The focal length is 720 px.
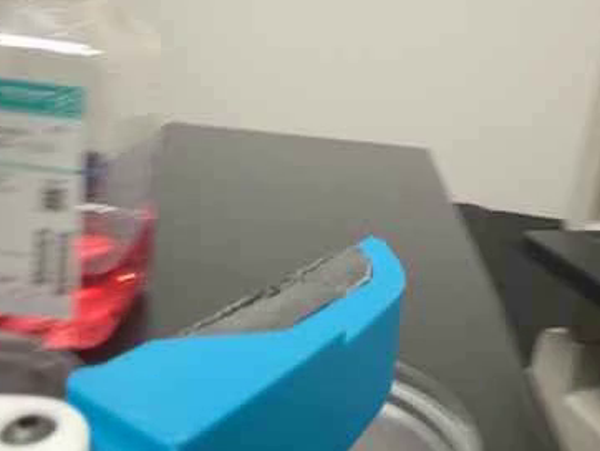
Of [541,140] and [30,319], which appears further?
[541,140]

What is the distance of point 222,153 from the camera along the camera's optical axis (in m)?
0.616

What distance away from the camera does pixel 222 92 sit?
106.4cm

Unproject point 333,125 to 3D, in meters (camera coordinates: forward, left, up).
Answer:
(1.083, -0.052, 0.152)

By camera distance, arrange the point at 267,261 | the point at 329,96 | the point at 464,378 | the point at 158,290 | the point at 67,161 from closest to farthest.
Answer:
1. the point at 67,161
2. the point at 464,378
3. the point at 158,290
4. the point at 267,261
5. the point at 329,96

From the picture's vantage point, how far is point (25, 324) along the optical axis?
11.28 inches

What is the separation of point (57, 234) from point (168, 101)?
82.7 centimetres

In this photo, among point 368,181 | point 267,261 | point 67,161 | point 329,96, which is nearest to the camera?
point 67,161

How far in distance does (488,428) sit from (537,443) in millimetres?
17

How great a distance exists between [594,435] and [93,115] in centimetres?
31.4

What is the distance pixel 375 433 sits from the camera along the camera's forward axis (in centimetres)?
25.9

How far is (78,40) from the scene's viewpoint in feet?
0.843

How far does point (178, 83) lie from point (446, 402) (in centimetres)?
86.0

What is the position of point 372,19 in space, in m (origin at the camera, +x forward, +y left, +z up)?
(1.026, -0.105, 0.300)

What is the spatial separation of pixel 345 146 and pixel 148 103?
0.387 meters

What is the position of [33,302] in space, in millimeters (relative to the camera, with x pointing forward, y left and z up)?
(283, 103, -29)

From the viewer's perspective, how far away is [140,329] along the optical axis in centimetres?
31.4

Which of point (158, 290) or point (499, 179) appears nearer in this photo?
point (158, 290)

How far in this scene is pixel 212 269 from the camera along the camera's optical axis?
38.1 centimetres

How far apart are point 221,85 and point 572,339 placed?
0.744 metres

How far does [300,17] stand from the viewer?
1.025m

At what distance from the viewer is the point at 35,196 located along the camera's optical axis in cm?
26.8

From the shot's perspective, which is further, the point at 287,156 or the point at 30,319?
the point at 287,156
